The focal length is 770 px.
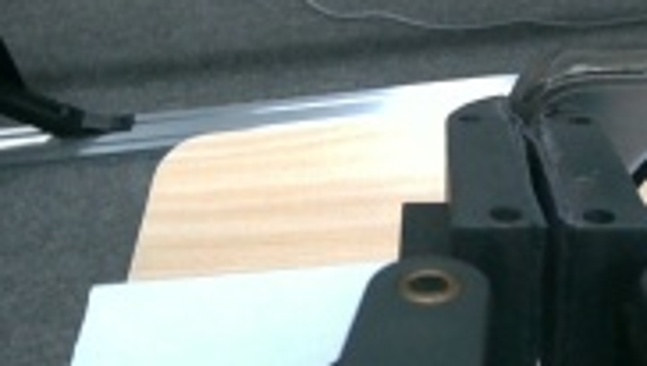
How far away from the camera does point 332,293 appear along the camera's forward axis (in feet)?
0.964

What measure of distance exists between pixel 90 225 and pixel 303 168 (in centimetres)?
92.8

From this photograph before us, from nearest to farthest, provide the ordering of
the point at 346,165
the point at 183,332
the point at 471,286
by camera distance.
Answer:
the point at 471,286, the point at 183,332, the point at 346,165

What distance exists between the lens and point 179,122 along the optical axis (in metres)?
1.326

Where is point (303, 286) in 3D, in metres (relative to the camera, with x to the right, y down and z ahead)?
(-0.006, 0.038, 0.298)

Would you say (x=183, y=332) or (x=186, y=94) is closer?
(x=183, y=332)

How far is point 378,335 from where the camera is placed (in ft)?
0.217

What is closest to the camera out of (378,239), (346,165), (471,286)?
(471,286)

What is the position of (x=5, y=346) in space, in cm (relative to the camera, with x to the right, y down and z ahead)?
(-41.0, 21.1, 111.9)

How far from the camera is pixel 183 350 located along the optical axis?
0.290m

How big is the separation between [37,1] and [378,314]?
1.743 m

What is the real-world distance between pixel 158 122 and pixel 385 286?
129.5cm

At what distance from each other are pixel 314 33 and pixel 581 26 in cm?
49.3

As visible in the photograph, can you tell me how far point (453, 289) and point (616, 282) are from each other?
0.018 meters

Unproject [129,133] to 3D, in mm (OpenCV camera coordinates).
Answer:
(-308, -84, 1324)

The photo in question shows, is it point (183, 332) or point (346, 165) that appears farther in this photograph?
point (346, 165)

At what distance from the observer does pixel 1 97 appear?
1.239 meters

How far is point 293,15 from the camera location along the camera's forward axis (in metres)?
1.493

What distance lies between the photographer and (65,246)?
1.211 meters

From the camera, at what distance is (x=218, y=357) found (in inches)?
11.23

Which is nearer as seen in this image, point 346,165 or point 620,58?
point 620,58

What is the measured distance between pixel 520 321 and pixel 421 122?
29.6 cm

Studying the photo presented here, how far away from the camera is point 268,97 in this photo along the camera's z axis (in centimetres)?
135.5
